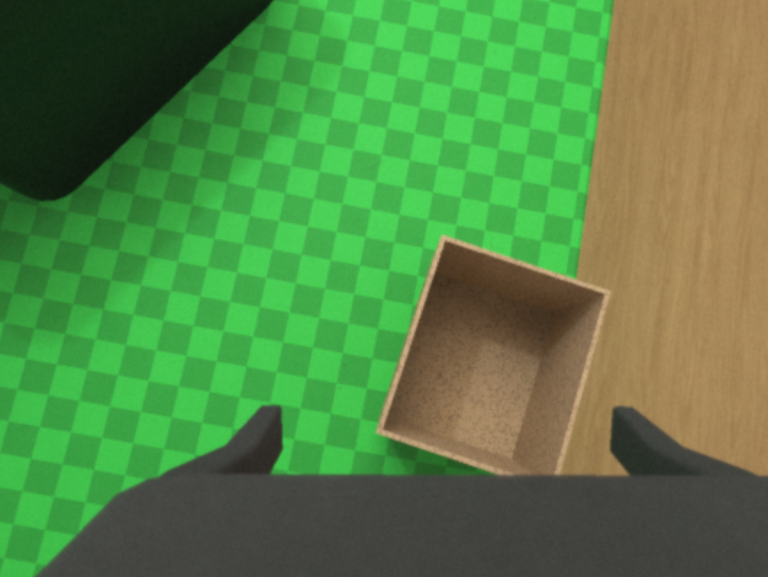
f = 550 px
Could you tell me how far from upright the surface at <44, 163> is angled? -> roughly 0 degrees
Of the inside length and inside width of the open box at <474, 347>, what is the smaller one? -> roughly 64 millimetres
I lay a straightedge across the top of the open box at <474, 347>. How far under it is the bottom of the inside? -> roughly 64 millimetres
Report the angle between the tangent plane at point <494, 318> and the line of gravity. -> roughly 90 degrees
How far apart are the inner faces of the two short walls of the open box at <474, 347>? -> roughly 73 millimetres
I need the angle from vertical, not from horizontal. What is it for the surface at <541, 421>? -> roughly 0 degrees
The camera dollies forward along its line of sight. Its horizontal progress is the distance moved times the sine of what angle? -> roughly 9 degrees
